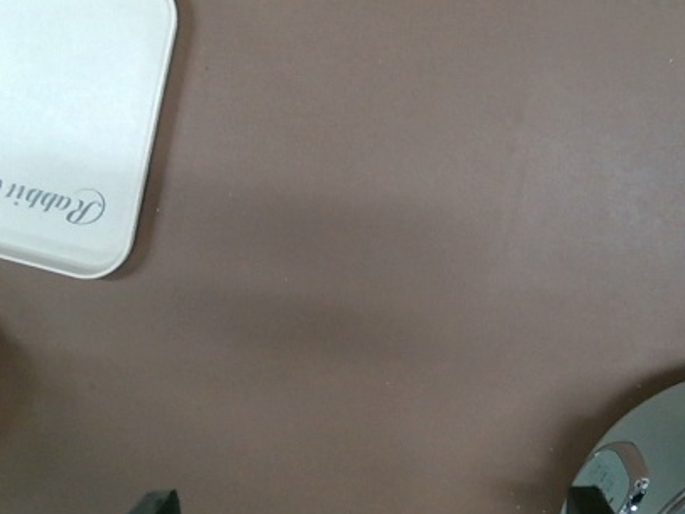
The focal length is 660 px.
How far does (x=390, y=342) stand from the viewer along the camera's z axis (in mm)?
464

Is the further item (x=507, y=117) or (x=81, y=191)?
(x=81, y=191)

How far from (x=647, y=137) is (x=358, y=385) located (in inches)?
10.42

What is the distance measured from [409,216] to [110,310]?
0.754 feet

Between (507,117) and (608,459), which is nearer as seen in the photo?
(608,459)

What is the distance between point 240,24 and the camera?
463 millimetres

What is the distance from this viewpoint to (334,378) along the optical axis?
1.555 feet

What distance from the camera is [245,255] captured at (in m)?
0.477

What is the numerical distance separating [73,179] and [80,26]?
10.8 cm

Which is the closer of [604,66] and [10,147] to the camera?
[604,66]

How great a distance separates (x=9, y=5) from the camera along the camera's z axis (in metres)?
0.488

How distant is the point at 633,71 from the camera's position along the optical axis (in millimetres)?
419

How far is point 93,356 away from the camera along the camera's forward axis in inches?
19.86

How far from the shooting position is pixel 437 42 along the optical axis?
0.440 meters

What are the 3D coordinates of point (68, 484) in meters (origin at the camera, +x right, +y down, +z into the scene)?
(-0.207, 0.173, 0.518)

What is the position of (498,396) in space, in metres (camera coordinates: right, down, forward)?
(0.111, 0.100, 0.454)

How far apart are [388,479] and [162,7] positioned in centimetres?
37.0

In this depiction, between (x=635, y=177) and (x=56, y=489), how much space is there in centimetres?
48.5

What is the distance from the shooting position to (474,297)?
45.1 cm

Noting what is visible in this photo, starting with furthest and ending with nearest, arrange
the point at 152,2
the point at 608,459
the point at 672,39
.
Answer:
the point at 152,2 > the point at 672,39 > the point at 608,459

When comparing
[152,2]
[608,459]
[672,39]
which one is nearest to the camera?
[608,459]

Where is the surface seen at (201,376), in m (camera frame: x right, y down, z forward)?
(-0.102, 0.088, 0.491)

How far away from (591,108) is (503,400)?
212 millimetres
